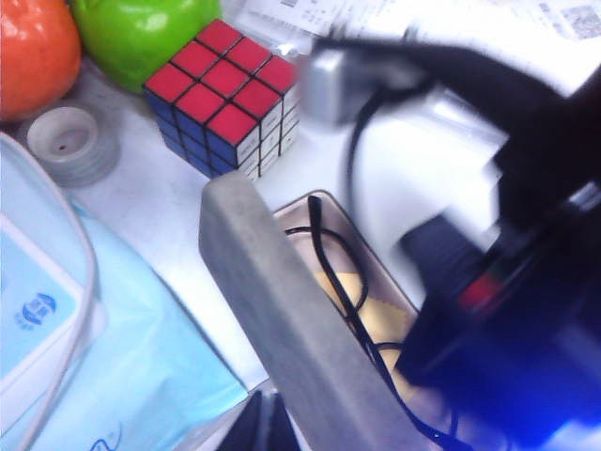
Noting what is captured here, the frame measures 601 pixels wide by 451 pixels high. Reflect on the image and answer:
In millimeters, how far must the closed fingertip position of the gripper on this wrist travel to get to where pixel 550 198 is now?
84

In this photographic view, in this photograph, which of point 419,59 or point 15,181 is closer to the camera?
point 419,59

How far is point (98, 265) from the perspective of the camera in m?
0.19

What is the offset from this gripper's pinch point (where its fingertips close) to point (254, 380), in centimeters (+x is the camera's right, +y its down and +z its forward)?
(-1.8, 3.9, 11.9)

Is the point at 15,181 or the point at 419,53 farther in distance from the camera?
the point at 15,181

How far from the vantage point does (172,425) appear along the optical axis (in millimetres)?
181

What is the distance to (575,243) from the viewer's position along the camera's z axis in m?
0.10

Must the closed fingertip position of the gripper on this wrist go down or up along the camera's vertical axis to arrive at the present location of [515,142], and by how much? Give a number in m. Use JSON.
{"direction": "up", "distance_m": 0.060}

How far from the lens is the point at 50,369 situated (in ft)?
0.56

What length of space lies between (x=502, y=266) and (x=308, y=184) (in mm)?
159

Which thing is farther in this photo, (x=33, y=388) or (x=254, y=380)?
(x=254, y=380)

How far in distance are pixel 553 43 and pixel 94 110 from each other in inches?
12.38

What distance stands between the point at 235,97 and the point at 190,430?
15.5cm

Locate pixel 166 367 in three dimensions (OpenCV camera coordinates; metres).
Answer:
(-0.059, 0.059, 0.179)

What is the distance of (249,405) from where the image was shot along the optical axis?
0.289 ft

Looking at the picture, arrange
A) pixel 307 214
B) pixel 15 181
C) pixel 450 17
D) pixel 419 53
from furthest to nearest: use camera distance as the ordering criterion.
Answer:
pixel 450 17, pixel 307 214, pixel 15 181, pixel 419 53

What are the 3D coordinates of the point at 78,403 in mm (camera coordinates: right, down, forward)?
(-90, 69, 167)

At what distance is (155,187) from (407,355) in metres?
0.17

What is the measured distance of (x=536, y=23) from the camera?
0.31m

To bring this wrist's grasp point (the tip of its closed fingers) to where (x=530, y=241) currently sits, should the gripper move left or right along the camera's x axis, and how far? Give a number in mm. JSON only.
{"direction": "right", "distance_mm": 65}

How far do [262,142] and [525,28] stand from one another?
225mm

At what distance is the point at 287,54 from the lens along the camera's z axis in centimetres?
28.6

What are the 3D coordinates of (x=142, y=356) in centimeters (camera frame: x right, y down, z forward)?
(-6.9, 5.4, 17.8)

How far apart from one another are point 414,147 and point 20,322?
22.7cm

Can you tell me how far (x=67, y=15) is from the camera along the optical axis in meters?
0.20

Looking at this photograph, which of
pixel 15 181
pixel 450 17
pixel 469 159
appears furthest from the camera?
pixel 450 17

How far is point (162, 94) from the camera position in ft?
0.66
